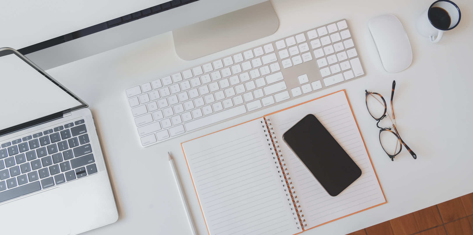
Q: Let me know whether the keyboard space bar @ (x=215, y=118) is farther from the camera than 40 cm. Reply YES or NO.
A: YES
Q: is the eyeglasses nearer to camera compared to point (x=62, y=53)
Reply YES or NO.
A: NO
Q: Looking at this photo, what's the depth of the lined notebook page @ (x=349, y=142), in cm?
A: about 54.7 cm
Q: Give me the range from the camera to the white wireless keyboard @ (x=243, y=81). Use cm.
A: about 54.7 cm
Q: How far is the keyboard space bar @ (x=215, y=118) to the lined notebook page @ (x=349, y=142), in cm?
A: about 24.4 cm
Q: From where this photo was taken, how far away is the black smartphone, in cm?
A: about 53.7 cm
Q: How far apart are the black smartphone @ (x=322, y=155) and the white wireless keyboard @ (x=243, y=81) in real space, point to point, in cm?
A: about 19.0 cm
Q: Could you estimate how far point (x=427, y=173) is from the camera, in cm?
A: about 54.2 cm
